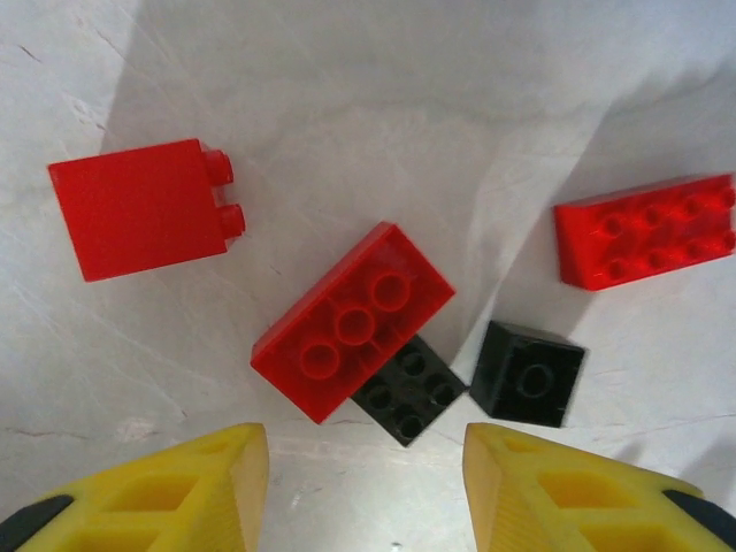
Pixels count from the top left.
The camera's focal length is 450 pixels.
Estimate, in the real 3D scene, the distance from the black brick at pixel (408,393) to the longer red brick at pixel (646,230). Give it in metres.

0.103 metres

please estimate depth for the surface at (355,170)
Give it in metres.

0.159 metres

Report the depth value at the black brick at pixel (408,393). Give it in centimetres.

15.6 centimetres

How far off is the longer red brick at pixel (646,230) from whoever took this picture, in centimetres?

15.9 centimetres

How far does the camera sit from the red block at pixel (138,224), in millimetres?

119 millimetres

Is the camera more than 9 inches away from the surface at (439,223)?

no

